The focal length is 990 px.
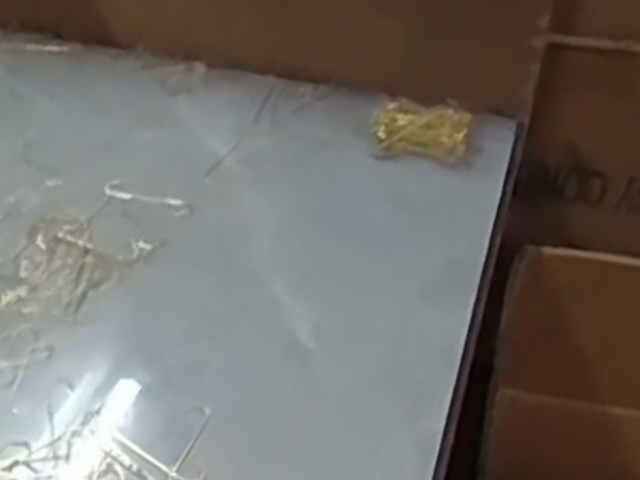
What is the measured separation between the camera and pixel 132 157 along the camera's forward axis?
0.693m

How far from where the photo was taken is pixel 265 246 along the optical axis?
632mm

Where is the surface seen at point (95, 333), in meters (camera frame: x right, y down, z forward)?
(-0.124, 0.052, 0.552)

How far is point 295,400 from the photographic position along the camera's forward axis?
526 mm

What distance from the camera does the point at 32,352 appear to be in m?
0.543

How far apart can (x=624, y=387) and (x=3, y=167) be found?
1.717 ft

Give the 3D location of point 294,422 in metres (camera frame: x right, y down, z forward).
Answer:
(-0.013, 0.093, 0.506)

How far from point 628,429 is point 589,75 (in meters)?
0.310

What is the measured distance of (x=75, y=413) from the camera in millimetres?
505

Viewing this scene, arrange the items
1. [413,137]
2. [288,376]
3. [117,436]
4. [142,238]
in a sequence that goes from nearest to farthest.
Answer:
[117,436] → [288,376] → [142,238] → [413,137]

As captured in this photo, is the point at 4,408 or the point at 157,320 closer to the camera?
the point at 4,408

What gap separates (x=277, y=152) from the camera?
720 mm

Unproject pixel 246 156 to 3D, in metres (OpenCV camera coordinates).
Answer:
(-0.052, -0.059, 0.706)

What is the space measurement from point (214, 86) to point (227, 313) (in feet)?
0.937

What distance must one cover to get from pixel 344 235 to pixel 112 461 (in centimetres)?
22.7

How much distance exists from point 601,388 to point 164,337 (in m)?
0.437

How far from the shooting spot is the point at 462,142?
0.721 m

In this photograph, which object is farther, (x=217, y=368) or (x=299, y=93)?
(x=299, y=93)

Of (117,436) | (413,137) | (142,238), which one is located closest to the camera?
(117,436)

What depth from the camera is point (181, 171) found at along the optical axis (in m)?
0.681

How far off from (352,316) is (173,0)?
0.425 m

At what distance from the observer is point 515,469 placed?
90.5 cm

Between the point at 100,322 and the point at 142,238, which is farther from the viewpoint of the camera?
the point at 142,238
